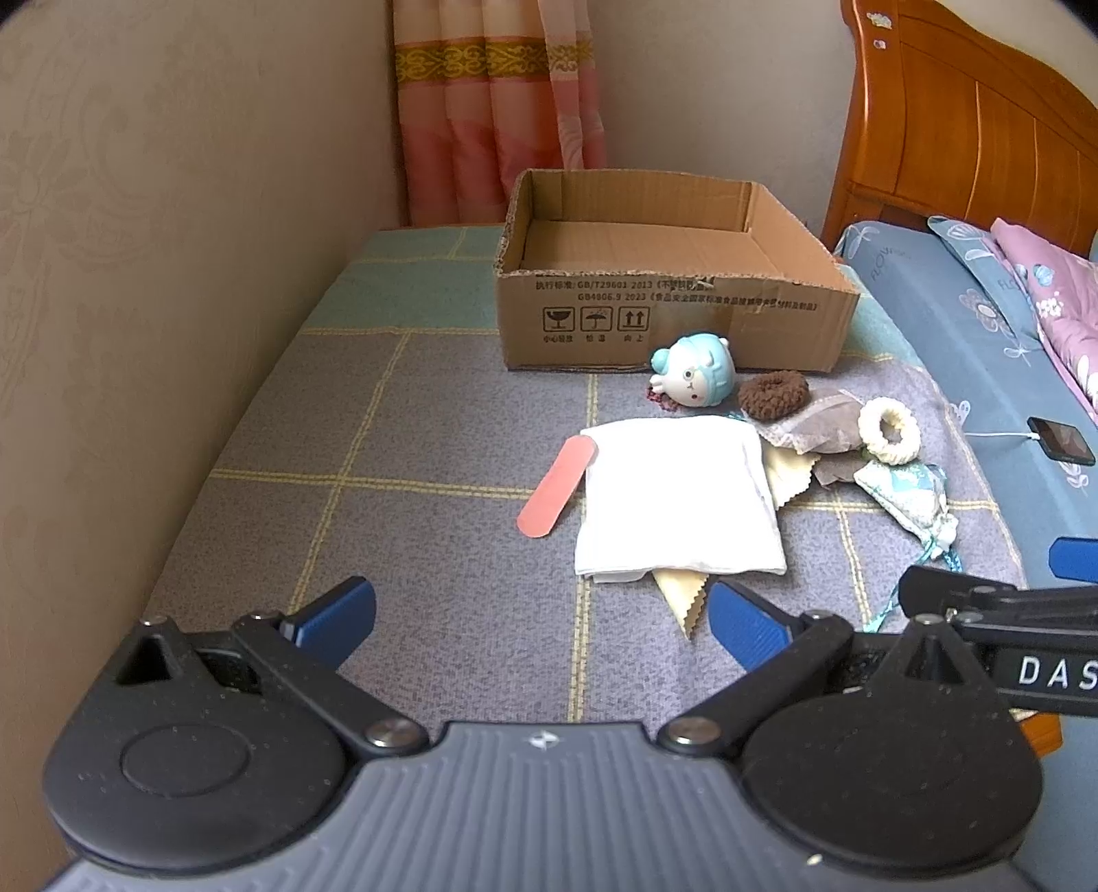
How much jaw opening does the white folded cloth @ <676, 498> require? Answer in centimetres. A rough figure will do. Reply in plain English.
The white folded cloth @ <676, 498> measures 10 cm across.
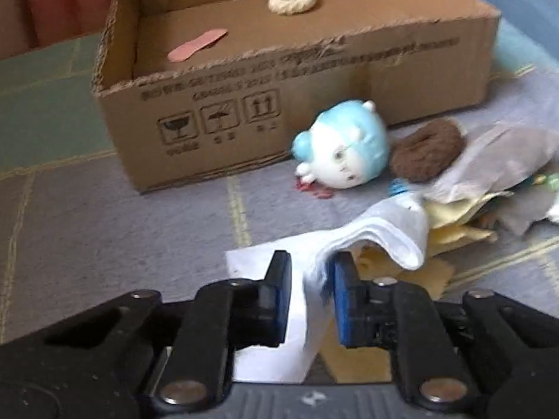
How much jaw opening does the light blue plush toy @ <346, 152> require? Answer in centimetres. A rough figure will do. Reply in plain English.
The light blue plush toy @ <346, 152> measures 5 cm across.
